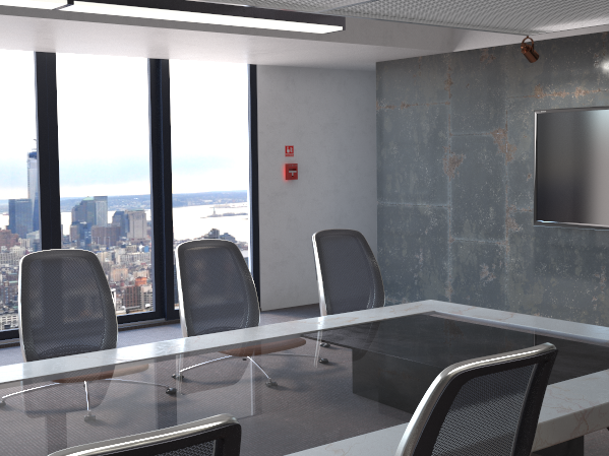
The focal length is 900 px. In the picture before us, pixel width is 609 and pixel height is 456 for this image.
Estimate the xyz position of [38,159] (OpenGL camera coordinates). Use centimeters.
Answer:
(-236, 60, -784)

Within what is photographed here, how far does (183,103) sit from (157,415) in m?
6.03

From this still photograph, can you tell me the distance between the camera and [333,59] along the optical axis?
28.7ft

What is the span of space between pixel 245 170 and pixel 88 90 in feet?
6.17

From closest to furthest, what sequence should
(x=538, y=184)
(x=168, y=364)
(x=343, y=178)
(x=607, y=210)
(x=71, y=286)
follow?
1. (x=168, y=364)
2. (x=71, y=286)
3. (x=607, y=210)
4. (x=538, y=184)
5. (x=343, y=178)

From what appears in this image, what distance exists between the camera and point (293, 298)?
969 cm

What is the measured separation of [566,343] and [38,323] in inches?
96.1

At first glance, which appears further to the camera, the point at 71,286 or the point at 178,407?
the point at 71,286

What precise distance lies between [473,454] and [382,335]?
207cm

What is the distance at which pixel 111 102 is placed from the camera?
8.27m

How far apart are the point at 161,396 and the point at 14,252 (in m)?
4.94

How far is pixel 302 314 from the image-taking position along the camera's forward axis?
9.22 m

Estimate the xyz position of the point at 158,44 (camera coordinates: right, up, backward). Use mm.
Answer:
(-1192, 1499, -7255)

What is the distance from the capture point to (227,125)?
29.7ft

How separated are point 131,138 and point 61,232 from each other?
1.12 meters

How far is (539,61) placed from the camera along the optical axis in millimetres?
7633

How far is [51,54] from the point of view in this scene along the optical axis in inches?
309

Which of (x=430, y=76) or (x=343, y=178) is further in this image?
(x=343, y=178)

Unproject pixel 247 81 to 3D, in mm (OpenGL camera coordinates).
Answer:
(-585, 1500, -9188)

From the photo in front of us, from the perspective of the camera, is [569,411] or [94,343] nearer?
[569,411]

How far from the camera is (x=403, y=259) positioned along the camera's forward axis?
8974 millimetres

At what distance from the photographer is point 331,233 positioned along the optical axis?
5.45 metres

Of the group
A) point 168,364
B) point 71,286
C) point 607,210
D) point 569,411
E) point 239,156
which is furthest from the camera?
point 239,156
